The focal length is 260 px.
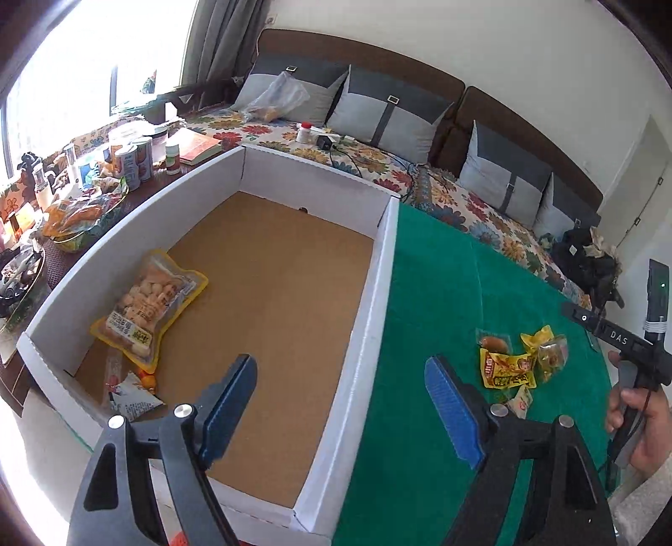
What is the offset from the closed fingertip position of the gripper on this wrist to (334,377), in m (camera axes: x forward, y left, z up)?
(0.169, 0.005, -0.072)

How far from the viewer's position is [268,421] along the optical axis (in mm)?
243

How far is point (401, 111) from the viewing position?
3.443 ft

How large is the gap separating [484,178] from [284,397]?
55.05 inches

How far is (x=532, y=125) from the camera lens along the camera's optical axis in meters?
0.986

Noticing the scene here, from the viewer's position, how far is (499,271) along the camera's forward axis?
58.4 cm

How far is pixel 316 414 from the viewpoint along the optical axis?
26.3 cm

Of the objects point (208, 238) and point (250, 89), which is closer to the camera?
point (208, 238)

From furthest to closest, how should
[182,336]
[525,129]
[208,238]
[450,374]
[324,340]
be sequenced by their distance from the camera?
1. [525,129]
2. [208,238]
3. [324,340]
4. [182,336]
5. [450,374]

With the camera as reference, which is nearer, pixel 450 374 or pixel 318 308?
pixel 450 374

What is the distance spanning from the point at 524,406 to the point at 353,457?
305mm

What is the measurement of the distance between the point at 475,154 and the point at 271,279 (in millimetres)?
1322

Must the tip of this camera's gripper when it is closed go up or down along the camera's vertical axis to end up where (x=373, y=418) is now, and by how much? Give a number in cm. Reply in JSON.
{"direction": "down", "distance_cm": 11.5}

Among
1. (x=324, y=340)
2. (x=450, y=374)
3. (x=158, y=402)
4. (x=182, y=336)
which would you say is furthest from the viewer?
(x=324, y=340)

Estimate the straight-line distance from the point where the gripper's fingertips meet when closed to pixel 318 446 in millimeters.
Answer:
173

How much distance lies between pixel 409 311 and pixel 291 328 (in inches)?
7.38

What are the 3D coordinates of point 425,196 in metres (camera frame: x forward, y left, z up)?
(0.924, -0.338, 0.359)

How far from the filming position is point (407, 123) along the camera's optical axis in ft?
3.524

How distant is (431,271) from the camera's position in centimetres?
48.5

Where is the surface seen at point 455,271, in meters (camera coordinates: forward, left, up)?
(0.512, -0.248, 0.036)

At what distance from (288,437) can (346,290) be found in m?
0.234

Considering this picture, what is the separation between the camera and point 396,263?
46.4cm

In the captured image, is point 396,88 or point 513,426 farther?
point 396,88

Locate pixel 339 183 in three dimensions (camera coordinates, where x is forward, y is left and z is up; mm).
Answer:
(432, -2, 185)

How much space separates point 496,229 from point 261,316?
3.562 feet

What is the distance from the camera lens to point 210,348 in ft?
0.883

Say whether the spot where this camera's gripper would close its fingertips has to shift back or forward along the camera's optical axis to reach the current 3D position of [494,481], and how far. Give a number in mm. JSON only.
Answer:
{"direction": "back", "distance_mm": 88}
